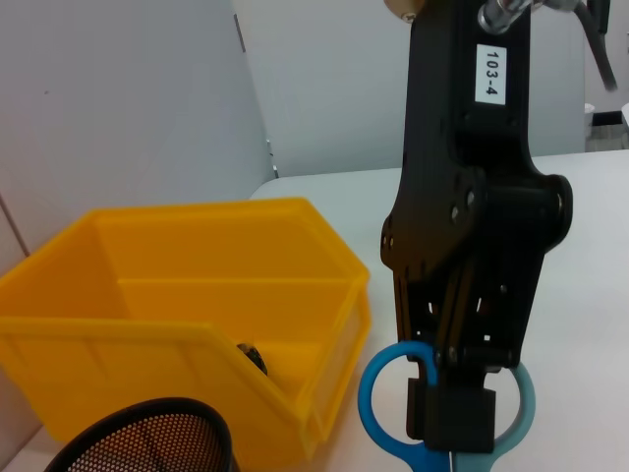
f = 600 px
Distance from camera: which is greater, point (617, 417) or the pen holder @ (147, 437)? Reply in plain English.
Answer:
I'd go with point (617, 417).
How far away from the viewer does point (395, 133) sit? Reply in plain English.
Answer:
The depth is 76.3 centimetres.
What's the z-distance of point (503, 135) from the camera? Reply in plain English.
Answer:
Close to 19.9 centimetres.
